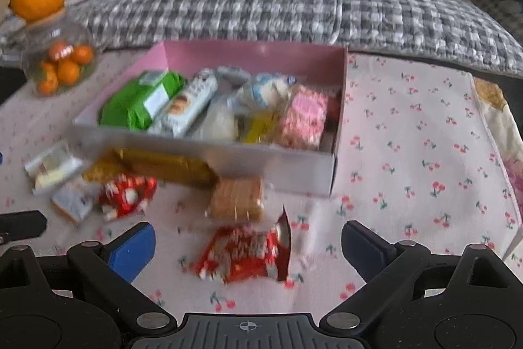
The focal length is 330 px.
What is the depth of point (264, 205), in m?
0.23
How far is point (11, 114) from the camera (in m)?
0.43
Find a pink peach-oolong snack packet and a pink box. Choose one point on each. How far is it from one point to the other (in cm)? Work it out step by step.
Pink peach-oolong snack packet: pixel (300, 130), depth ≈ 24.9 cm
Pink box: pixel (288, 169), depth ≈ 24.2 cm
Gap across the image ≈ 3.1 cm
Depth gap = 24.9 - 24.2 = 0.7 cm
Straight-line distance = √(gap across the image² + depth gap²) = √(3.1² + 0.7²) = 3.2 cm
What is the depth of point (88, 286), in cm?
7.0
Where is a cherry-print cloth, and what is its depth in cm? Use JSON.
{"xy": [435, 167], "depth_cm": 26.1}
